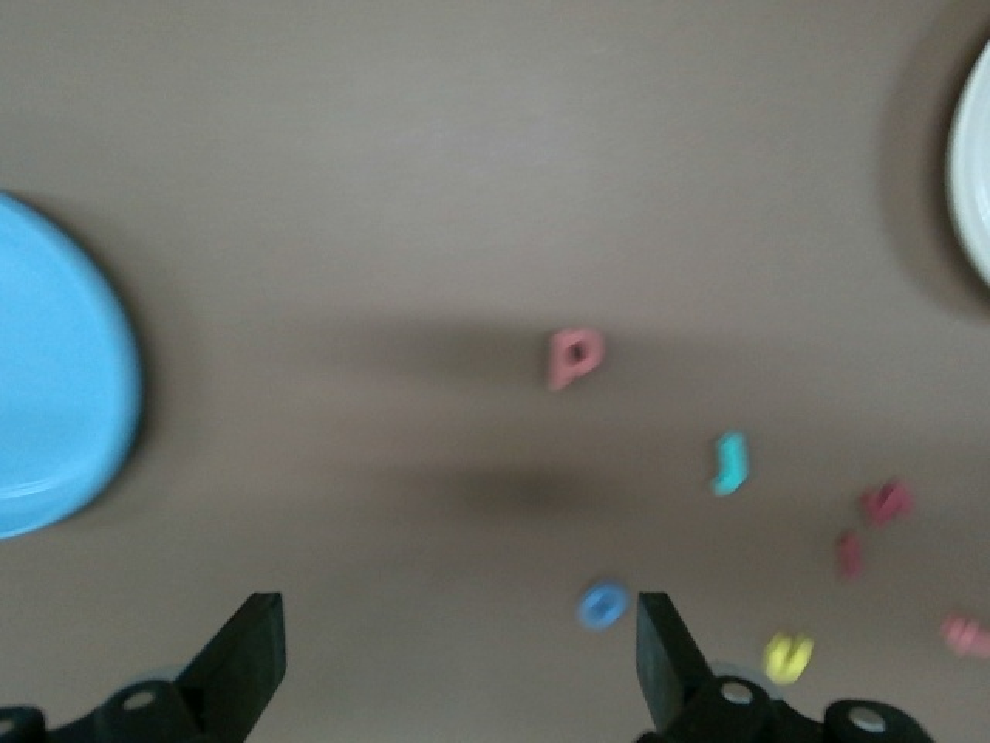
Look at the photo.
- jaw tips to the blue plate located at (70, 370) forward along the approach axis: 17.2 cm
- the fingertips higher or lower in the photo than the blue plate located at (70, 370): lower
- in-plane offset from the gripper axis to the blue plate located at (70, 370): 23.0 cm left and 5.2 cm up
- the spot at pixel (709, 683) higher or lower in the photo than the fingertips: lower
